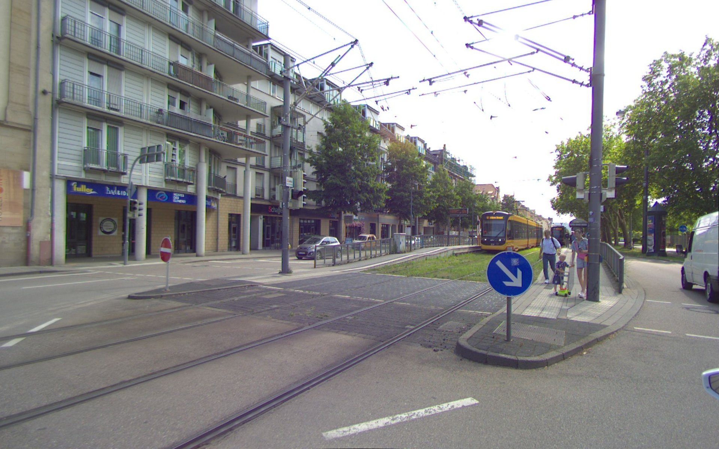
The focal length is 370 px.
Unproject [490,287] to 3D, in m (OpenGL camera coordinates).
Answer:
(1.75, -0.80, -5.06)

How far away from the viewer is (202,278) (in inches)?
497

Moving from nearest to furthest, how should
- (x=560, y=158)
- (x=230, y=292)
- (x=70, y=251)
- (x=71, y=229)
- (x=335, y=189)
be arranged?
(x=230, y=292), (x=70, y=251), (x=71, y=229), (x=335, y=189), (x=560, y=158)

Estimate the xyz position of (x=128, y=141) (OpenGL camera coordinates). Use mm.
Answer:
(-12251, 4312, -19309)

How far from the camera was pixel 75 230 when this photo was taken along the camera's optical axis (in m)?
21.0

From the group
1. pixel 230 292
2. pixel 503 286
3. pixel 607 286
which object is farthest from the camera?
pixel 607 286

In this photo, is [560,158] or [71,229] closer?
[71,229]

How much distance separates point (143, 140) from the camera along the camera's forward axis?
20002 mm

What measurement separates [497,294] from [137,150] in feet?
68.2

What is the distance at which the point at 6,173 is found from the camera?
14956 millimetres

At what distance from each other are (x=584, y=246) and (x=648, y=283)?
552 centimetres

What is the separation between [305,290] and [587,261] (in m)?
7.12

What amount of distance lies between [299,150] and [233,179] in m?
9.12

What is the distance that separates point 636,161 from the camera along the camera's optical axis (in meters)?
44.5

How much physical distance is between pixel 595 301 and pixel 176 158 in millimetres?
22134

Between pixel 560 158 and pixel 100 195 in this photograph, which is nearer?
pixel 100 195

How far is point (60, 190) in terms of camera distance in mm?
16684

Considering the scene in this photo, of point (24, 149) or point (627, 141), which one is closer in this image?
point (24, 149)

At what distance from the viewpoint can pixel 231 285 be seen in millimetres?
10084

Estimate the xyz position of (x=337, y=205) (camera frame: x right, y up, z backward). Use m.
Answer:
(-2.24, 1.83, -33.16)

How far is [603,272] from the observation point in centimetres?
1394

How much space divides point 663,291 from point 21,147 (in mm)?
23942

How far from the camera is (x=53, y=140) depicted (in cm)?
1655
